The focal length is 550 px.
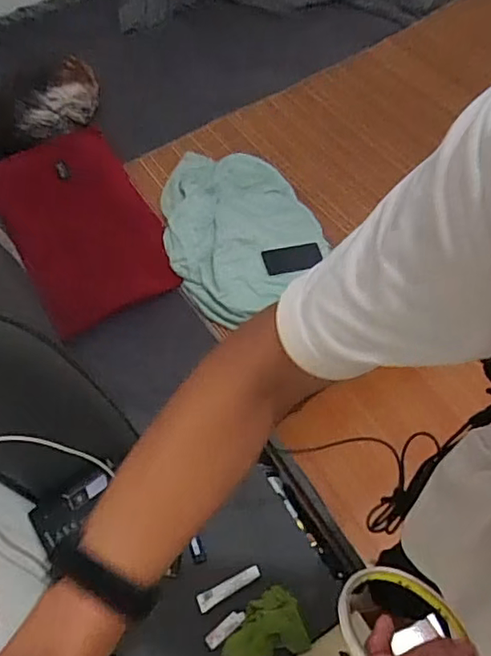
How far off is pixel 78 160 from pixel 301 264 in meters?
0.788

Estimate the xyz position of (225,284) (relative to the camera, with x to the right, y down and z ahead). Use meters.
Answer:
(-0.050, -0.112, 1.420)

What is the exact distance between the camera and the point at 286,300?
361 millimetres

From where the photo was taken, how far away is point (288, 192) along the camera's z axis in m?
1.652

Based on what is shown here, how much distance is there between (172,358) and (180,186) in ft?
1.945

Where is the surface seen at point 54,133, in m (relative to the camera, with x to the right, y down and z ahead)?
(-0.638, -0.652, 1.851)

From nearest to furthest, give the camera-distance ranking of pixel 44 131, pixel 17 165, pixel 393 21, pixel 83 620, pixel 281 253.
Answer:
pixel 83 620
pixel 281 253
pixel 17 165
pixel 44 131
pixel 393 21

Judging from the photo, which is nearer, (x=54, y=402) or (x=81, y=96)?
(x=54, y=402)

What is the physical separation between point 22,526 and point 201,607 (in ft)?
1.209

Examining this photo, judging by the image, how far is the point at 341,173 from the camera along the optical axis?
1.805 metres

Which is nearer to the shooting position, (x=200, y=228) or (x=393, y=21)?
(x=200, y=228)

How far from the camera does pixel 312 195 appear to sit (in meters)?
1.698

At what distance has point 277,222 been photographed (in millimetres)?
1510

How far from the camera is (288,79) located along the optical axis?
2691mm

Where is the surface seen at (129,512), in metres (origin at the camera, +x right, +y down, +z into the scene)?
(-0.072, 0.115, 0.350)

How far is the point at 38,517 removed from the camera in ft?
3.588

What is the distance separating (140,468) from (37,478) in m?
0.809

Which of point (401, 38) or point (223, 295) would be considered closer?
point (223, 295)

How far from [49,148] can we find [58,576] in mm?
1591

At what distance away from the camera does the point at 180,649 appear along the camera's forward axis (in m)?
0.989

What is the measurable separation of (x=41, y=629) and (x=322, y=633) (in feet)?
2.726

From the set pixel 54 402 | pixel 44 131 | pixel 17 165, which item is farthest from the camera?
pixel 44 131

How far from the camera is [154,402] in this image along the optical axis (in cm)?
134.7
